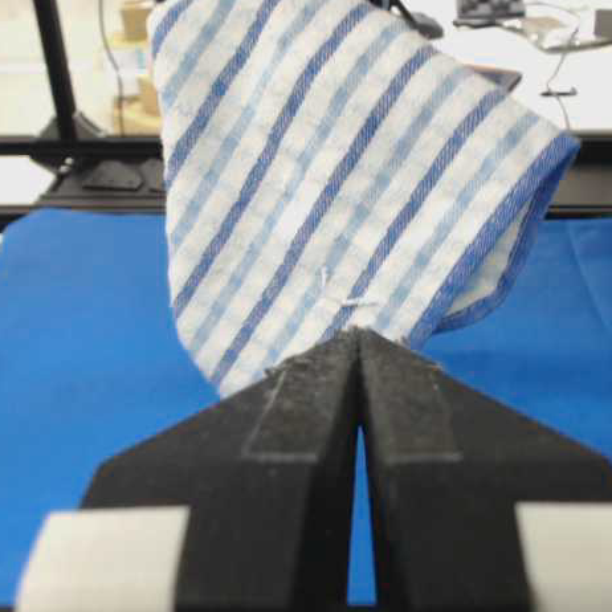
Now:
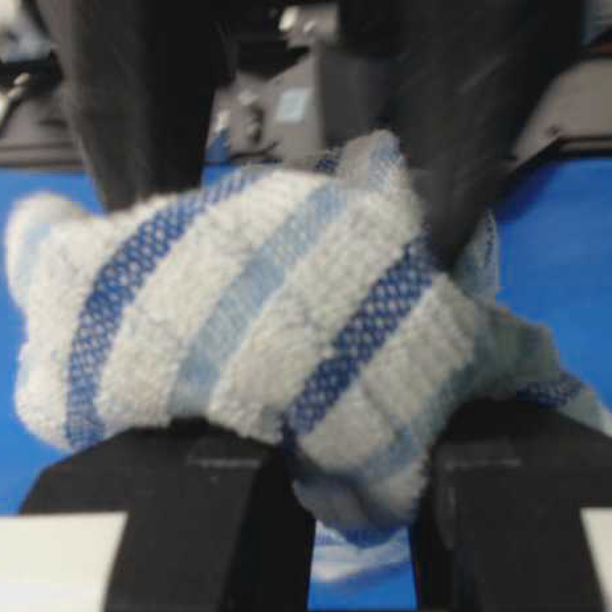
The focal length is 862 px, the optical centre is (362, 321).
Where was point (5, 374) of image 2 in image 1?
[64, 322]
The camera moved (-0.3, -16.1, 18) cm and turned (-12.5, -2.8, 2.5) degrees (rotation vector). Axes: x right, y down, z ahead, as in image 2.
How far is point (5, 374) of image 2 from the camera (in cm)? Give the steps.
Match in image 1: (64, 322)
Lens distortion: small
Without the rotation = (64, 322) rotated by (12.5, 2.8, -2.5) degrees = (101, 145)
Parallax in y = 145 − 374 = -229 px
Pixels from centre = 145 − 321 = -176 px
Depth = (focal length × move down − pixels from centre × move ahead) / parallax = (862 × (-16.1) − (-176) × 18) / (-229) = (-13878.2 − (-3168)) / (-229) = -10710.2 / (-229) = 46.8 cm
